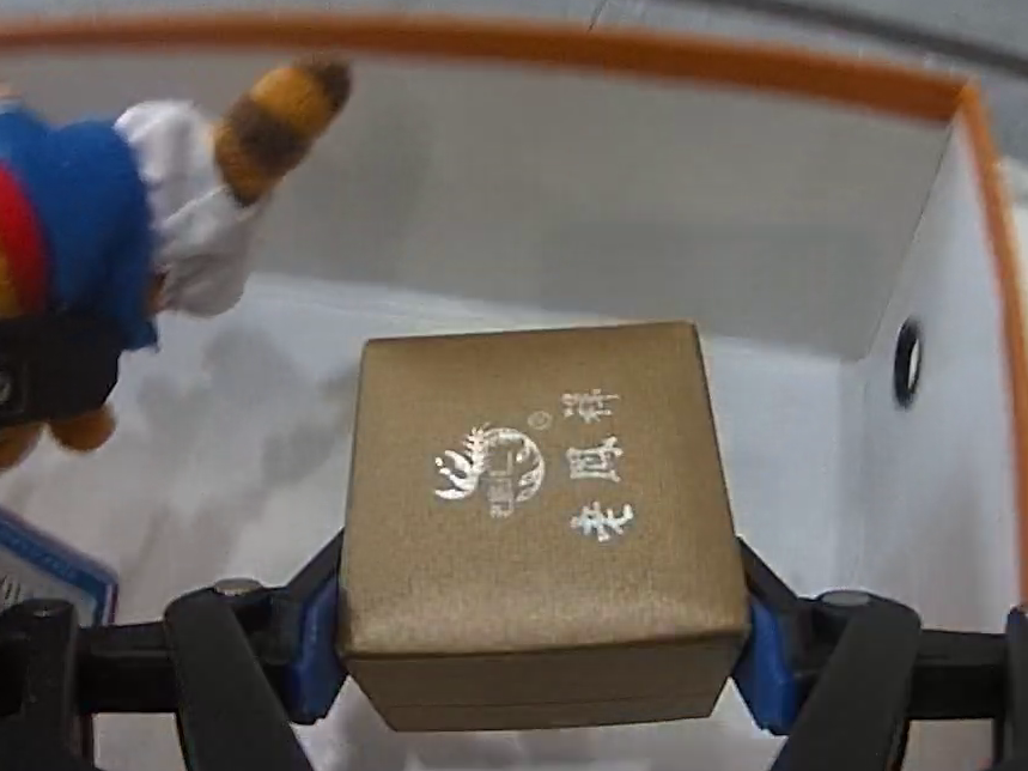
Question: Grasp planning: width of the gold gift box at (545, 491) in inches?
Answer: 1.9 in.

Question: Tell me the distance from the viewpoint to the gold gift box at (545, 491). Measure in inches.
Answer: 4.5 in.

